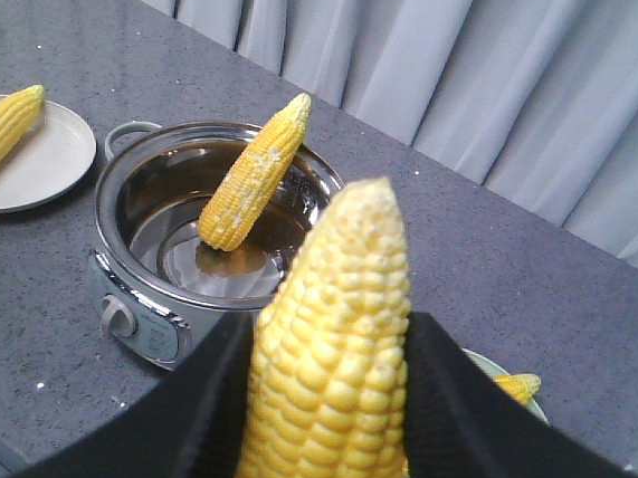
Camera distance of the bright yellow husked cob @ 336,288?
10.7 centimetres
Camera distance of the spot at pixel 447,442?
8.5 centimetres
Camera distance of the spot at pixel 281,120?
53.8 centimetres
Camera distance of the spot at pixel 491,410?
7.9 centimetres
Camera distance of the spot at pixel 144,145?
53.4 centimetres
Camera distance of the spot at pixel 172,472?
6.3 centimetres
